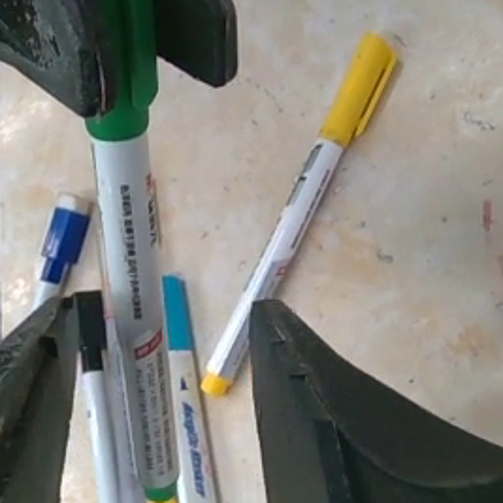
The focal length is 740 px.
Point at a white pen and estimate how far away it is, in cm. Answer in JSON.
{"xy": [196, 481], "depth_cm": 25.8}
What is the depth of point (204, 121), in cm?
31.1
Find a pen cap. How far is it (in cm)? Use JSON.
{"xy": [372, 64], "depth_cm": 26.1}
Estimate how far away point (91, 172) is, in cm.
34.2
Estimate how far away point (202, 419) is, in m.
0.271
